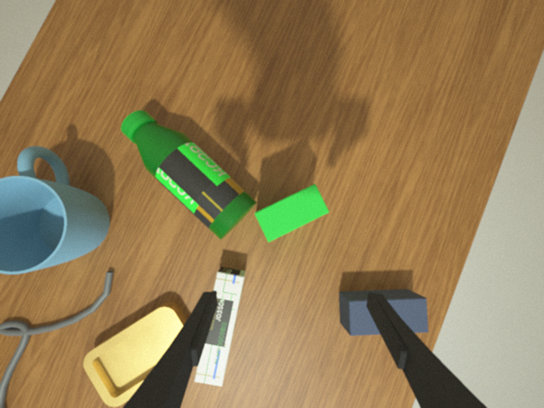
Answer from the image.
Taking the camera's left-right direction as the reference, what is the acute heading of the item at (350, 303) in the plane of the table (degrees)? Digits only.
1
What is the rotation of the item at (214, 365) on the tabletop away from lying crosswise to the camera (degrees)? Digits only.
79
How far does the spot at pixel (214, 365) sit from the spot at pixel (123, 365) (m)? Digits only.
0.093
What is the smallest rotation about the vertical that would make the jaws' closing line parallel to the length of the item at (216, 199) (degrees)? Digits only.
43
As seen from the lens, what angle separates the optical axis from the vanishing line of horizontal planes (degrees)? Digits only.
85
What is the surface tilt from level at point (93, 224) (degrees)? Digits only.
86
